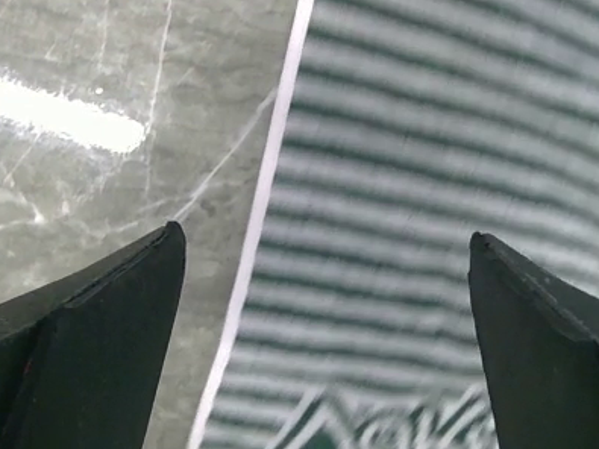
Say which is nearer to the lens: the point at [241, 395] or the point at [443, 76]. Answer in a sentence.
The point at [443, 76] is in front.
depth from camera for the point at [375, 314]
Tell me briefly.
Roughly 11.8 inches from the viewpoint.
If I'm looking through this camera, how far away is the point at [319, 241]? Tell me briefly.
11.1 inches.
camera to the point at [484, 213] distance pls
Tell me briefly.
11.3 inches.
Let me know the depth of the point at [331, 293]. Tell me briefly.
11.5 inches.
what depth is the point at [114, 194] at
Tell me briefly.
Maybe 10.3 inches.
